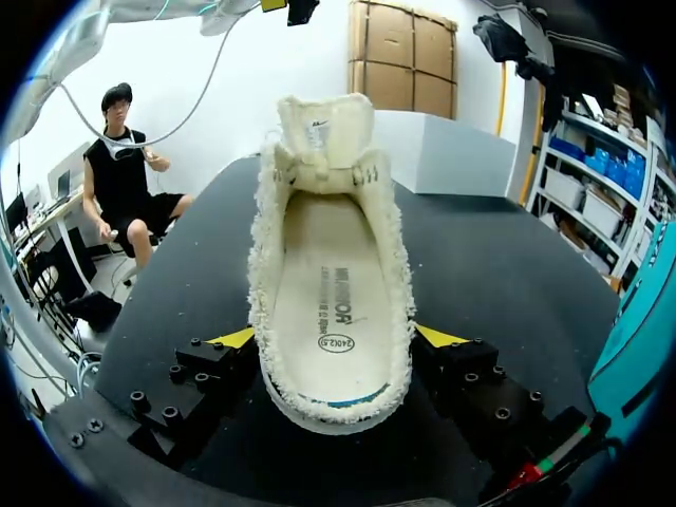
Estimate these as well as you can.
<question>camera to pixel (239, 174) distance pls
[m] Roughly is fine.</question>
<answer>0.44 meters</answer>
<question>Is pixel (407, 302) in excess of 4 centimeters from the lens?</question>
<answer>yes</answer>
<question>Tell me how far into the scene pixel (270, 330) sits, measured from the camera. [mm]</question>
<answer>89 millimeters</answer>
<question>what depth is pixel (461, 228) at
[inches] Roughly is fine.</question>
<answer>11 inches</answer>
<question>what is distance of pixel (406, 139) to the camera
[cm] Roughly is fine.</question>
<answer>36 centimeters</answer>
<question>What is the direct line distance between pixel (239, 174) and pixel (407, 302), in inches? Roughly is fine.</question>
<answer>18 inches</answer>
